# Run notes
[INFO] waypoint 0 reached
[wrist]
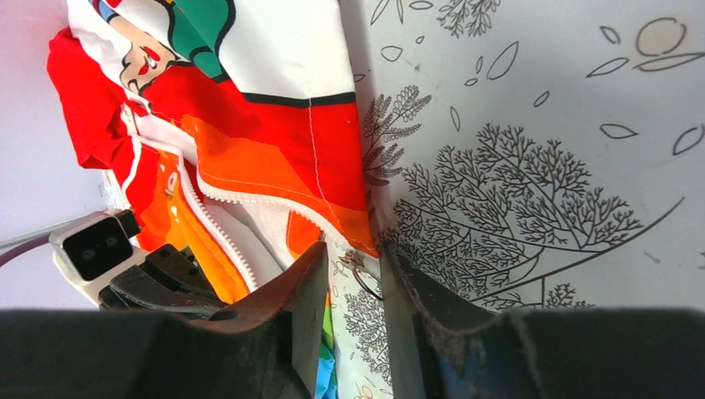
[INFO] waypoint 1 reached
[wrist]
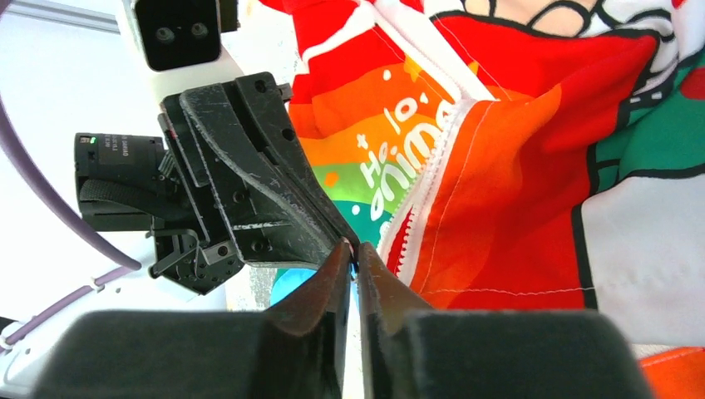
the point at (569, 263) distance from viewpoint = 6.8 inches
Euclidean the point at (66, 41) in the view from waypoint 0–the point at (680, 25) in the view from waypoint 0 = 20.1 inches
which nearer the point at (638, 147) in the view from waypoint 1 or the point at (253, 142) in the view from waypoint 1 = the point at (638, 147) in the view from waypoint 1
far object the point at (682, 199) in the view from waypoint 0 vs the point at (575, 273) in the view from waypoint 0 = the point at (575, 273) in the view from waypoint 0
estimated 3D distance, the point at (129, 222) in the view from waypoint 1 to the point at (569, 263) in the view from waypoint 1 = 11.1 inches
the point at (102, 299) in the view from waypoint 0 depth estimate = 10.2 inches
